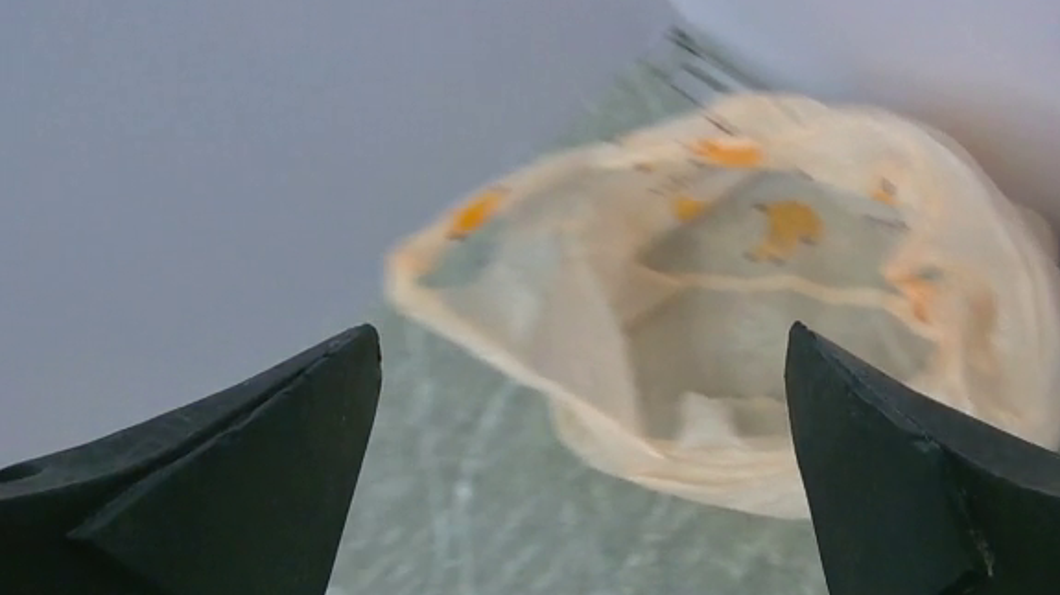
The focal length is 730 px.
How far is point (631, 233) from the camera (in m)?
0.545
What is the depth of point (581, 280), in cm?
48.2
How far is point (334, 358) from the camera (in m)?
0.126
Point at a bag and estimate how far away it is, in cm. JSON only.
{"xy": [633, 277], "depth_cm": 56.2}
